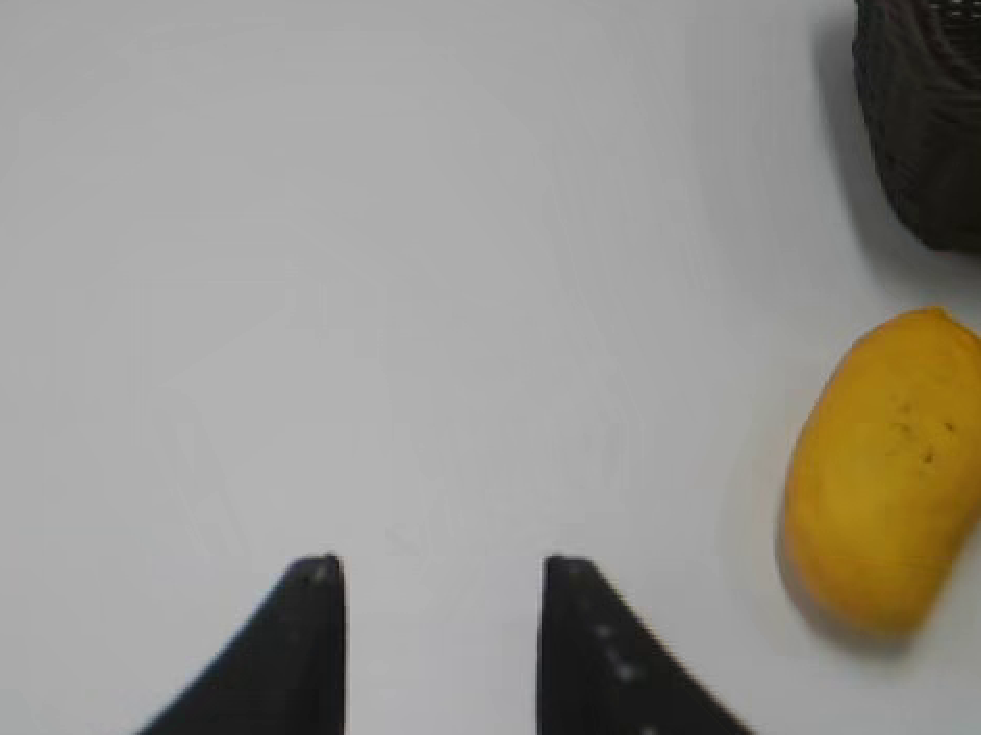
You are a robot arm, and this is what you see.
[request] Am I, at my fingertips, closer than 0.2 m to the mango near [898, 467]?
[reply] Nope
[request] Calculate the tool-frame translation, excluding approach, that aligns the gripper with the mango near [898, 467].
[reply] Right: 0.147 m, then down: 0.073 m
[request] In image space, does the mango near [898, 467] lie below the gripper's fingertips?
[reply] Nope
